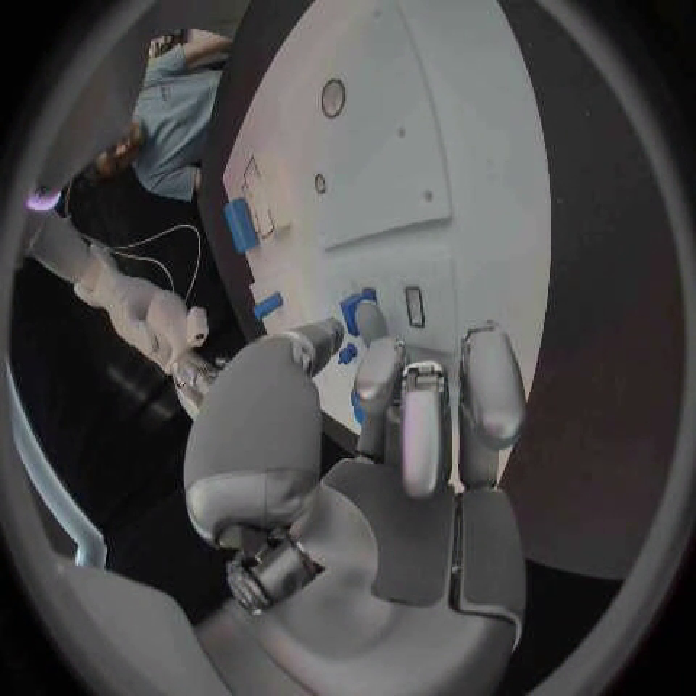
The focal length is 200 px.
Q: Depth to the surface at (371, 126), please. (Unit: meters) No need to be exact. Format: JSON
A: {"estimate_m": 0.08}
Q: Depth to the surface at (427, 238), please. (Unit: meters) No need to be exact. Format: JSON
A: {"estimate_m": 0.10}
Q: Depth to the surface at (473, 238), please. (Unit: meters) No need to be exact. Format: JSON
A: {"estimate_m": 0.09}
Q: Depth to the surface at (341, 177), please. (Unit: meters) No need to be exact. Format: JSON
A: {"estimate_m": 0.11}
